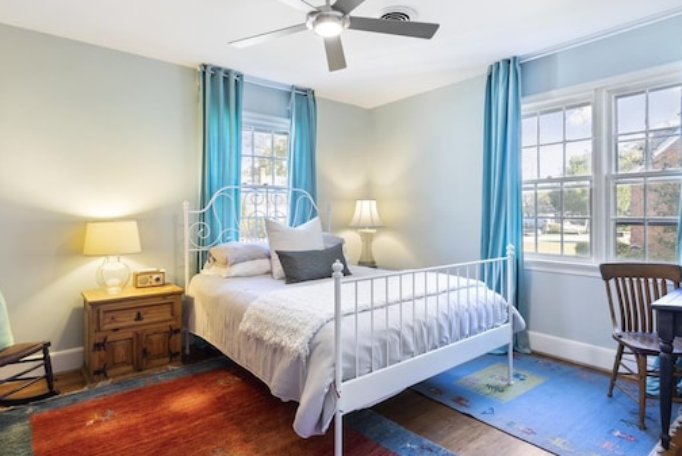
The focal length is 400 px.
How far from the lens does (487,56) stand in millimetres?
3472

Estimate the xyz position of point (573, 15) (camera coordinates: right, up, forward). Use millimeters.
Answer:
(1608, 1476, 2769)

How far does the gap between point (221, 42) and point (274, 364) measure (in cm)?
248

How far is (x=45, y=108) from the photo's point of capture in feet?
9.62

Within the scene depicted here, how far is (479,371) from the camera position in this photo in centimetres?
316

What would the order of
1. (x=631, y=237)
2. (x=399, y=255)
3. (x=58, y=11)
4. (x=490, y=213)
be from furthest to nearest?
1. (x=399, y=255)
2. (x=490, y=213)
3. (x=631, y=237)
4. (x=58, y=11)

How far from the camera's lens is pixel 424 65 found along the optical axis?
3638mm

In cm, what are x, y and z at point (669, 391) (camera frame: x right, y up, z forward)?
(173, -86, 216)

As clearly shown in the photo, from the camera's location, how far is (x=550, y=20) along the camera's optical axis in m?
2.84

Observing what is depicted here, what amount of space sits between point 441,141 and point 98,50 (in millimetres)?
3260

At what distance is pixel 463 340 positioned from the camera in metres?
2.54

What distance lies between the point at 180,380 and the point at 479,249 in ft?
9.44

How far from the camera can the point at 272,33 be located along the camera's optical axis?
231cm

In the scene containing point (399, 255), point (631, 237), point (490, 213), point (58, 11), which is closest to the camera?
point (58, 11)

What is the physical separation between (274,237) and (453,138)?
214 cm

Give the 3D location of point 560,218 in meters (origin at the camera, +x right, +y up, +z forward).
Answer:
(1.89, 0.08, 3.47)

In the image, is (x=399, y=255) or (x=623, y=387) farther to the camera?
(x=399, y=255)

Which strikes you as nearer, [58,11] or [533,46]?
[58,11]

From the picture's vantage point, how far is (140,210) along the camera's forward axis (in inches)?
134

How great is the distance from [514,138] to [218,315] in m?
2.87

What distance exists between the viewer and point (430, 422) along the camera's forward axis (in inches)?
95.0

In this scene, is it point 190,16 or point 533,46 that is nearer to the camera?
point 190,16

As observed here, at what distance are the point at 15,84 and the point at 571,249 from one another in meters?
4.50
